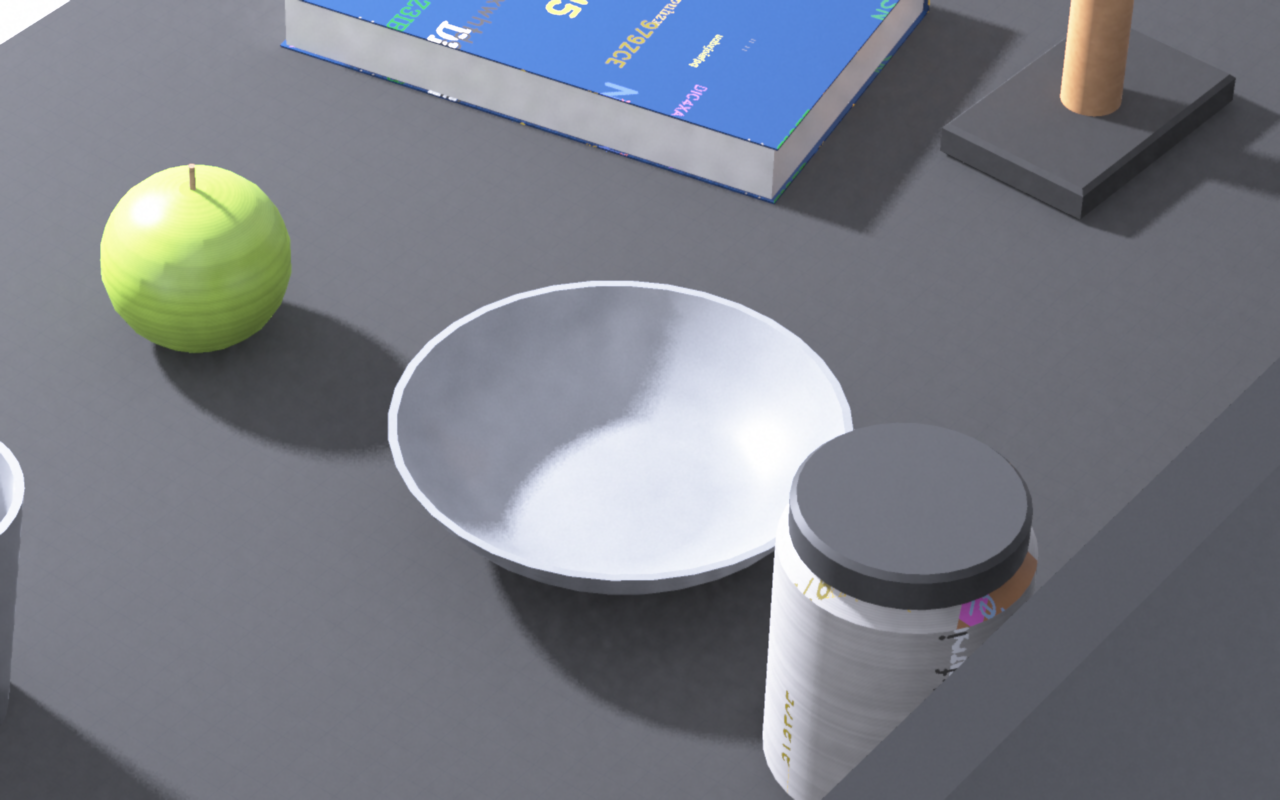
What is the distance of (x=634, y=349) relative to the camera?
1496 mm

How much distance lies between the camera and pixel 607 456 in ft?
4.83

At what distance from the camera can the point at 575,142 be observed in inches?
63.97

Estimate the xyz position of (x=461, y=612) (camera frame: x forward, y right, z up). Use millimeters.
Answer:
(1413, -61, -73)

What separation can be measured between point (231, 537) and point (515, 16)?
0.990 ft

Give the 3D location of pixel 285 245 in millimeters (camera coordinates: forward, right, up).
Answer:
(1500, -129, 56)

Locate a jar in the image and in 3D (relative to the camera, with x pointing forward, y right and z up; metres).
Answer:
(885, 588), at (1.266, 0.076, -0.058)

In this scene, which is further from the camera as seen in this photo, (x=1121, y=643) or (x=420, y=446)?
(x=420, y=446)

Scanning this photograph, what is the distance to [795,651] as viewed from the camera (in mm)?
1303

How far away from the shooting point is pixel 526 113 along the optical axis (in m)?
1.63

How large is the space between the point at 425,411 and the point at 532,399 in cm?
4.9

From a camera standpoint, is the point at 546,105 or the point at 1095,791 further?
the point at 546,105

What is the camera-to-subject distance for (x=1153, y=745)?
0.95m

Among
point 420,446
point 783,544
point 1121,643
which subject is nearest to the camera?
point 1121,643

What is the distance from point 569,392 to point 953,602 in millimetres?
260

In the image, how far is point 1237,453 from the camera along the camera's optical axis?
0.95m

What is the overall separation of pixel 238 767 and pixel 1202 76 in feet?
1.72

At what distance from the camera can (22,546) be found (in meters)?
1.43
